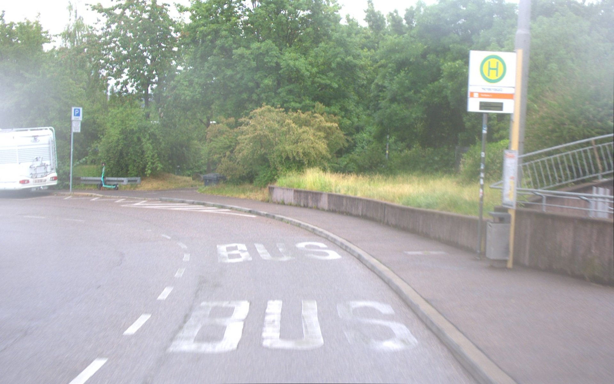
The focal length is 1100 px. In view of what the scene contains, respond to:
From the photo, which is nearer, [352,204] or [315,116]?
[352,204]

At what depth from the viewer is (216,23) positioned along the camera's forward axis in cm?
4735

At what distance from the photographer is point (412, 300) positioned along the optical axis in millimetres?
13608

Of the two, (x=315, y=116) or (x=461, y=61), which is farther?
(x=461, y=61)

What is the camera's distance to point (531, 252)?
57.3ft

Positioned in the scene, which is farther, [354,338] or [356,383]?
[354,338]

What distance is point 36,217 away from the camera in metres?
36.2

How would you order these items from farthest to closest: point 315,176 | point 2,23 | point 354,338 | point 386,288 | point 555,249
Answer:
point 2,23 > point 315,176 > point 555,249 > point 386,288 > point 354,338

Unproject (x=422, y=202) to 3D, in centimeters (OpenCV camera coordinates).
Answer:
(271, 33, 2534)

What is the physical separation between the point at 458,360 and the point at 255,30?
4185cm

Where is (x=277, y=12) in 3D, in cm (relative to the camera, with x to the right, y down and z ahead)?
(-116, -730, 4595)

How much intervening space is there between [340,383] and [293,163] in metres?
32.9

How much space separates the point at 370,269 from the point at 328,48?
91.1ft

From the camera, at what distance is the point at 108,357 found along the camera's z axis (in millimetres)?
9381

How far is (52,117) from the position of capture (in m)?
52.0

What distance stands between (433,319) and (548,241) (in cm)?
600

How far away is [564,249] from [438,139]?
4017 cm

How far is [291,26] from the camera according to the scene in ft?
152

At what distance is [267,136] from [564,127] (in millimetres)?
20782

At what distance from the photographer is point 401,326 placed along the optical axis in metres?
11.5

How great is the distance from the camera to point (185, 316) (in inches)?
481

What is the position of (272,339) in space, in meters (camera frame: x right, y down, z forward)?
(-0.31, 1.43, 10.46)

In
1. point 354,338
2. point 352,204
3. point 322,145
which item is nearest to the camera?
point 354,338
